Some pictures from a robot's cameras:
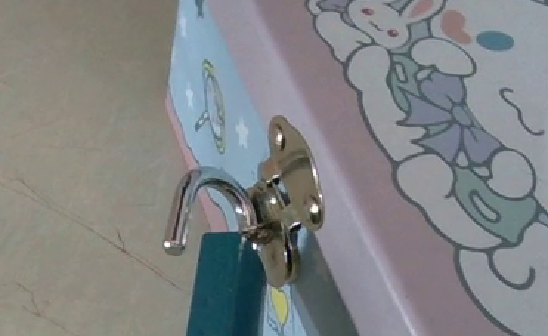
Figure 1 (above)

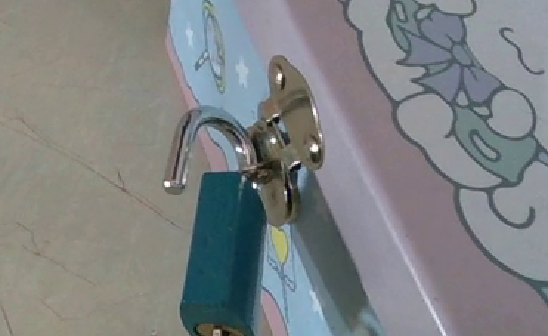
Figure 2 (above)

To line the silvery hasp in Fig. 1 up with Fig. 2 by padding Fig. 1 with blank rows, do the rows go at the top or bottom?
Bottom.

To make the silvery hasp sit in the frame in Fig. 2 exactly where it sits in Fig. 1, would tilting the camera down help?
No.

